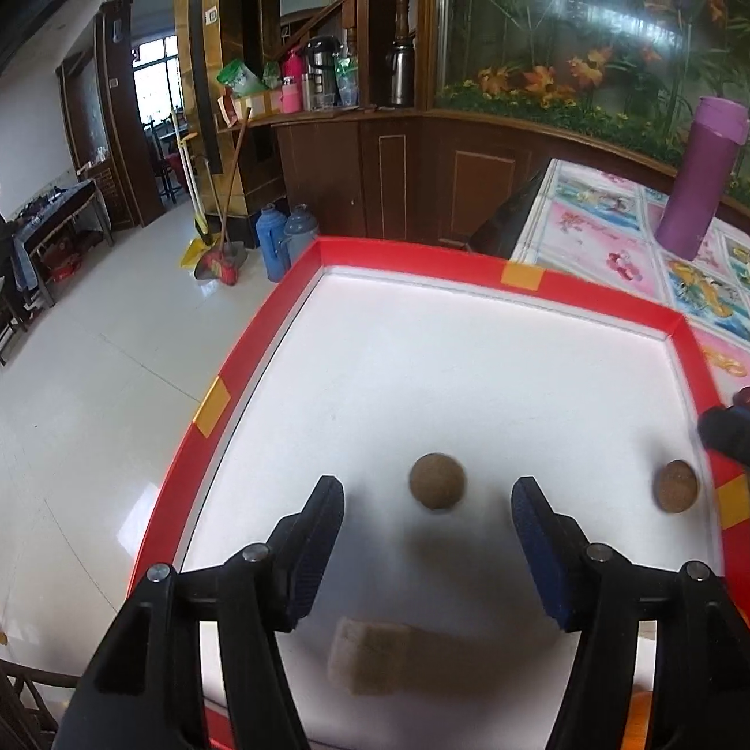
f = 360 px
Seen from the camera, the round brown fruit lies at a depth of one hundred thirty-seven millimetres.
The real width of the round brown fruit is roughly twenty-four millimetres.
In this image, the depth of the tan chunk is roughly eighty-seven millimetres.
